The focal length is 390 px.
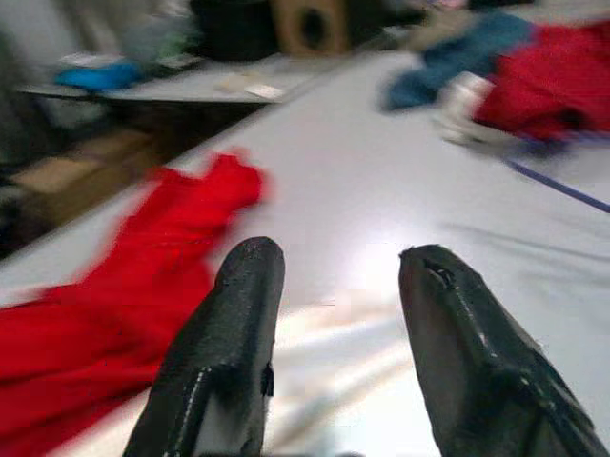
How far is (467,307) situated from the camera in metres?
0.07

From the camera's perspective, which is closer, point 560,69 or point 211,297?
point 211,297

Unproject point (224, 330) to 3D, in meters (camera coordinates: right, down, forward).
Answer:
(-0.014, 0.016, 0.064)

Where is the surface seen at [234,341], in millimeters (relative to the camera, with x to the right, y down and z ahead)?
(-12, 18, 62)

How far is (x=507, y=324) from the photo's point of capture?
6.6 cm

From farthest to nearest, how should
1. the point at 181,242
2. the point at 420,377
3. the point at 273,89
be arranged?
the point at 273,89
the point at 181,242
the point at 420,377

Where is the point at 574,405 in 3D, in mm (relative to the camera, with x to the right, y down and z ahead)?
(39, 26, 58)

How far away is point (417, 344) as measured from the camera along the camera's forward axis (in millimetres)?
87

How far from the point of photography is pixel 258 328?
2.60 inches

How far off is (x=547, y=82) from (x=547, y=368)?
0.51 m

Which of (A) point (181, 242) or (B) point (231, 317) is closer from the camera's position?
(B) point (231, 317)

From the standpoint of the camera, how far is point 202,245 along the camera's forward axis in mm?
408

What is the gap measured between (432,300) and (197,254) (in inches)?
13.54

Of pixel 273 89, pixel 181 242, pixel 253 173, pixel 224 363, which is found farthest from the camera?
pixel 273 89

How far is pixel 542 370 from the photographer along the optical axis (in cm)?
6.0

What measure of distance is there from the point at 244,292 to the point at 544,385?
0.165ft

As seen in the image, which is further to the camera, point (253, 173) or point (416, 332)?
point (253, 173)

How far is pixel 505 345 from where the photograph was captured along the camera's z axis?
0.06 meters

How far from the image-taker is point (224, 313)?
6.7cm

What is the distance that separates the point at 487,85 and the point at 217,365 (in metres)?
0.59

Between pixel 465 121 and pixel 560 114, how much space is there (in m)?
0.14

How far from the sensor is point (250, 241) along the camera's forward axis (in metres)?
0.10

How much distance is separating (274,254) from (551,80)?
0.51m
